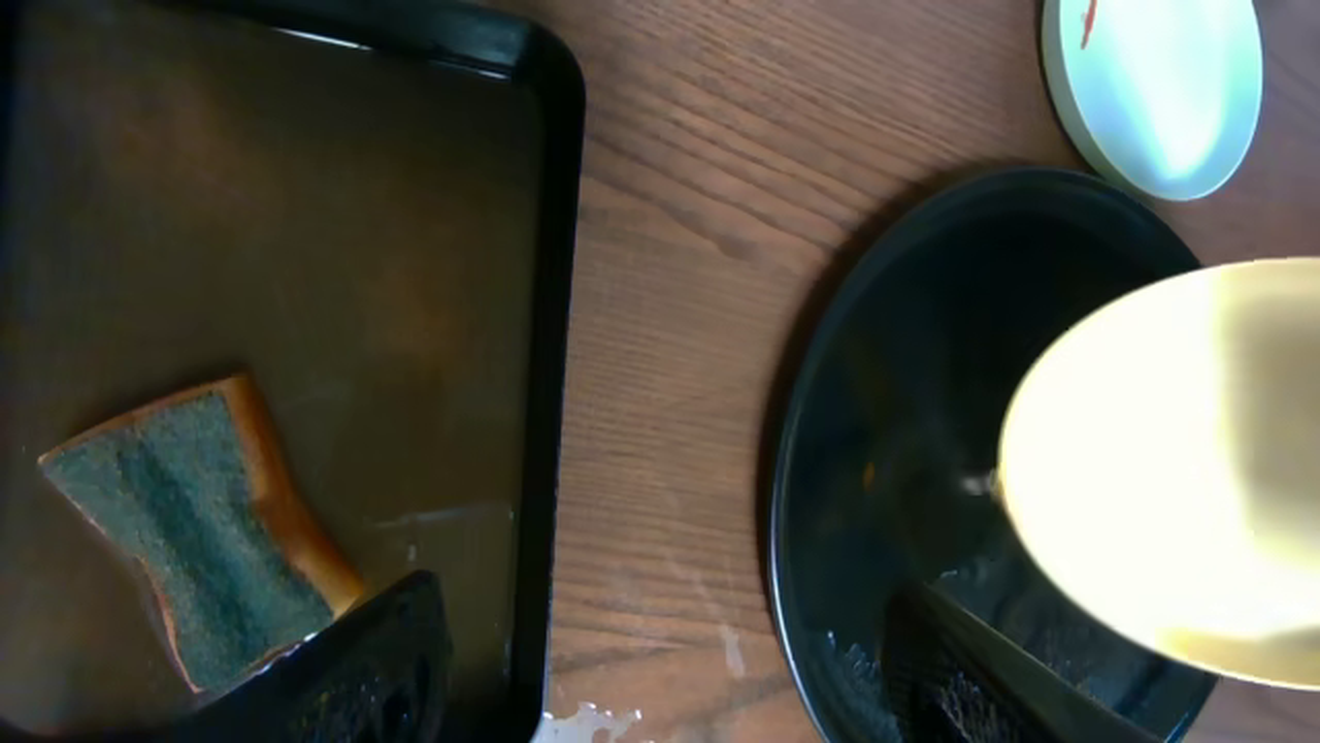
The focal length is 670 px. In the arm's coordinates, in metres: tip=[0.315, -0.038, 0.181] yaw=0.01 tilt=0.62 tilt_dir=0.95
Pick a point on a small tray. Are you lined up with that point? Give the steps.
Small tray: at (562, 246)
Going straight down, the gripper lands at: (481, 469)
Error right in the image ≈ 0.025 m
Error up in the image ≈ 0.087 m
Image right, in the arm's axes = (cos(yaw), sin(yaw)) = (cos(0.01), sin(0.01)) = (1.000, 0.010)
Image up, in the arm's axes = (-sin(yaw), cos(yaw)) = (-0.010, 1.000)
Move = error right × image right + error up × image up = 0.025 × (1.000, 0.010) + 0.087 × (-0.010, 1.000) = (0.024, 0.087) m
New position = tip + move = (0.315, -0.038) + (0.024, 0.087) = (0.339, 0.049) m
Distance to move = √(0.024² + 0.087²) = 0.090 m
Lined up (within 0.02 m)? 0.090 ≥ 0.02, so no
